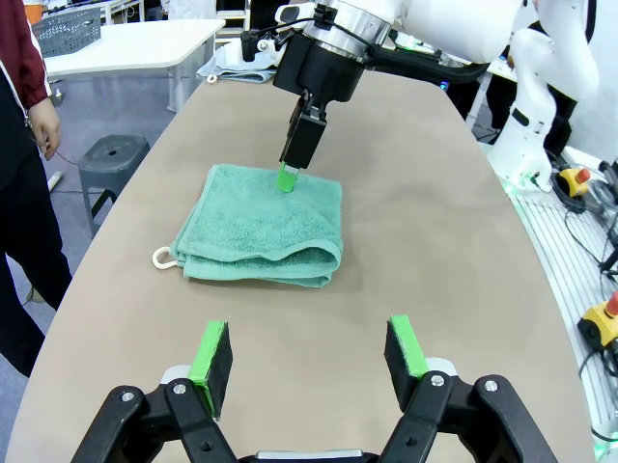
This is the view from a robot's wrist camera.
true width of the green towel: 184 millimeters
closer to viewer the green towel vs the basket: the green towel
